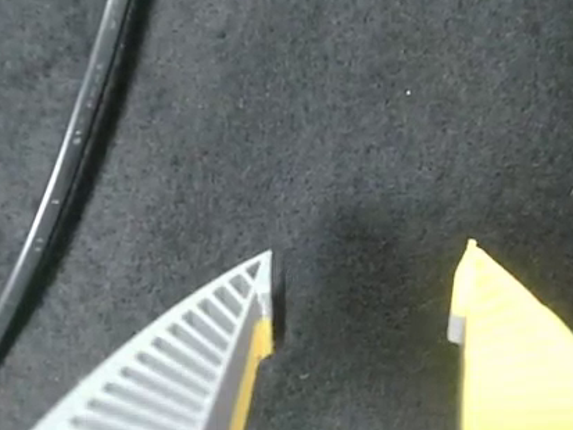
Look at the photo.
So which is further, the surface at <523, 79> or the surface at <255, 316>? The surface at <523, 79>.
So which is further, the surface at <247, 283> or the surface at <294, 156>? The surface at <294, 156>.
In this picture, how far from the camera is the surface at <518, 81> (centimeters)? 14.7 centimeters.
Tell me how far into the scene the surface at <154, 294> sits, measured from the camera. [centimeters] 15.3 centimeters.
